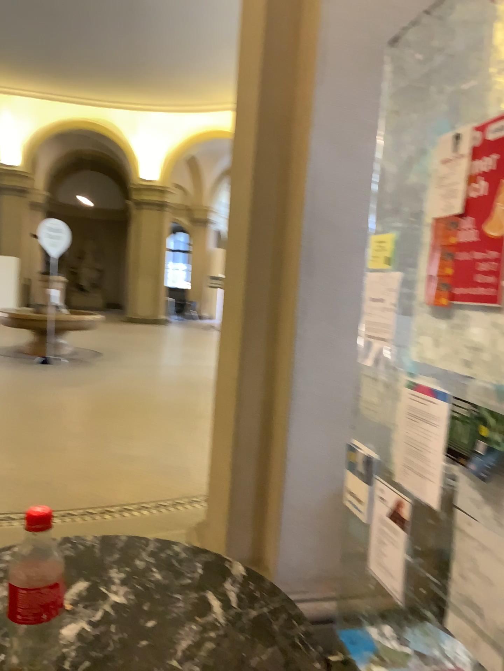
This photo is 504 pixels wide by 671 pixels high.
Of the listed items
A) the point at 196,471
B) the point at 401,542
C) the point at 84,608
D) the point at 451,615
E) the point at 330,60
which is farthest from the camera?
the point at 196,471

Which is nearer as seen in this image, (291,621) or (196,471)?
(291,621)

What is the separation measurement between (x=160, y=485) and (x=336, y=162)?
112 inches

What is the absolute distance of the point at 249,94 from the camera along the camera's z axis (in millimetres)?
2564

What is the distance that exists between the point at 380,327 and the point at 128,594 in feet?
3.75

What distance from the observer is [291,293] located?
2.43 m

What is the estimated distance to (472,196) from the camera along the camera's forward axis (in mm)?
1301

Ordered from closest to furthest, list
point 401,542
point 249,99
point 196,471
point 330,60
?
1. point 401,542
2. point 330,60
3. point 249,99
4. point 196,471

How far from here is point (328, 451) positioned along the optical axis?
2.46 metres

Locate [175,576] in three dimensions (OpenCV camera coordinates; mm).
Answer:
(-124, 410, 921)

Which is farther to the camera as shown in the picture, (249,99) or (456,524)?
(249,99)

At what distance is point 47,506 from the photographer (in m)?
3.79

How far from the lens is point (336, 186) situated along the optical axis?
237cm

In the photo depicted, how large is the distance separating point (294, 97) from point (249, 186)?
43 cm

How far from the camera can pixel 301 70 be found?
2.44m

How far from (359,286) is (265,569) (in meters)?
1.32

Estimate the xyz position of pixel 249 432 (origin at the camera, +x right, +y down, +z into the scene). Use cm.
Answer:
(-1, 48, 258)

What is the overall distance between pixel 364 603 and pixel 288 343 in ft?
3.91

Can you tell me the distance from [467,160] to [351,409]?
1.35 meters

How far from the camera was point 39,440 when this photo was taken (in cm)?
485

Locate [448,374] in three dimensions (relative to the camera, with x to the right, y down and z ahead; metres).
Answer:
(0.50, 0.12, 1.40)

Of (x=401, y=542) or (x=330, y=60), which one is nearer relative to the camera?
(x=401, y=542)

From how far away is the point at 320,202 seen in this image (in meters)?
2.37
